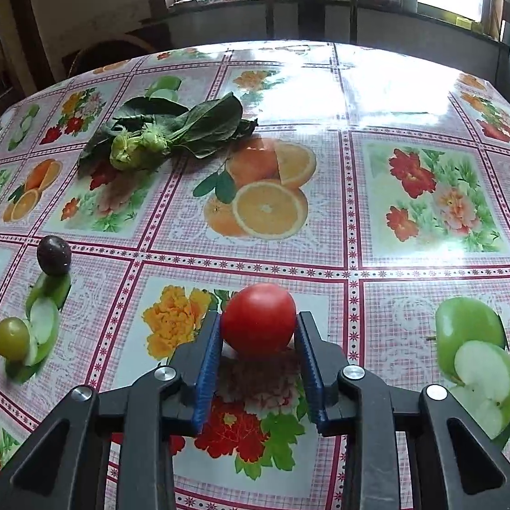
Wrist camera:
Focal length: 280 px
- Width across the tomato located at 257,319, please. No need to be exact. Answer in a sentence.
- For the tomato located at 257,319, the width is 3 cm.
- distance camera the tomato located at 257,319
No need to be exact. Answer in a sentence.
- The estimated depth of the tomato located at 257,319 from the camera is 11 cm.
